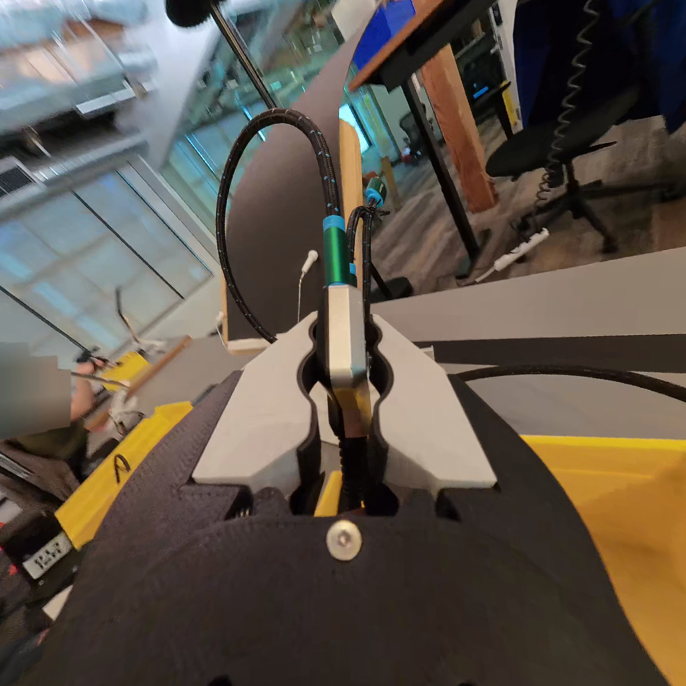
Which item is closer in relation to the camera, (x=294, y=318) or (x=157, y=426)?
(x=294, y=318)

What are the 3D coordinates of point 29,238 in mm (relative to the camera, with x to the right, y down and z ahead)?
(-4251, -1415, 3898)

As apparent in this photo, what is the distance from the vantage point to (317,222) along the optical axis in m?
0.302

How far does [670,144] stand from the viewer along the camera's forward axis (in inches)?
64.94

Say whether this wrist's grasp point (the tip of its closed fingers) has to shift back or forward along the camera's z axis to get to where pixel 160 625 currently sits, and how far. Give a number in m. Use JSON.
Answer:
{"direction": "back", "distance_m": 0.112}

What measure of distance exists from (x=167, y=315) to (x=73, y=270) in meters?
1.312

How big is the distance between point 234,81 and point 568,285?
5.923m

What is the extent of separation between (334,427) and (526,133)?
1973 millimetres

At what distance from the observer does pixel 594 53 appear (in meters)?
1.127

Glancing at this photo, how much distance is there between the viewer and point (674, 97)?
115.1cm

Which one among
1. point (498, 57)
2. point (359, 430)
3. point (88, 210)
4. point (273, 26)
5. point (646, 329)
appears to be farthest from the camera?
point (88, 210)

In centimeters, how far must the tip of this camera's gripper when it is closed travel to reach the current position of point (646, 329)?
32.6

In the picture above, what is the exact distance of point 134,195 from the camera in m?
4.662

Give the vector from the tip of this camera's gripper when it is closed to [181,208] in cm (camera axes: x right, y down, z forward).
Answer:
(-267.5, -222.1, 461.9)

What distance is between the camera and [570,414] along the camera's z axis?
266mm

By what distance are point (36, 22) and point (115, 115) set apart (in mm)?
2307

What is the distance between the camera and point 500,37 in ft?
8.517

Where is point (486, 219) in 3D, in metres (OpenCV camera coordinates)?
(1.154, -0.996, 2.316)

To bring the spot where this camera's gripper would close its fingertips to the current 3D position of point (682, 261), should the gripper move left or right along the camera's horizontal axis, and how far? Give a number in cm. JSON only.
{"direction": "right", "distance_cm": 37.1}

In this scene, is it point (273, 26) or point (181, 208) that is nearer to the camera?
point (273, 26)

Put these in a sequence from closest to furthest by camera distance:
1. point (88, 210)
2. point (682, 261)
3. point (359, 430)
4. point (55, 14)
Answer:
point (359, 430) → point (682, 261) → point (55, 14) → point (88, 210)

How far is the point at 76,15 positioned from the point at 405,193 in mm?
4012

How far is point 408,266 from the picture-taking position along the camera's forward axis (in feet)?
8.289

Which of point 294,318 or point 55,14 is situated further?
point 55,14

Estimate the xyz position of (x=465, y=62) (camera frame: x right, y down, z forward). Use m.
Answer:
(2.095, -4.786, 4.914)

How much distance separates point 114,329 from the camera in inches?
176.28

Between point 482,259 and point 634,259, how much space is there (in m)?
1.719
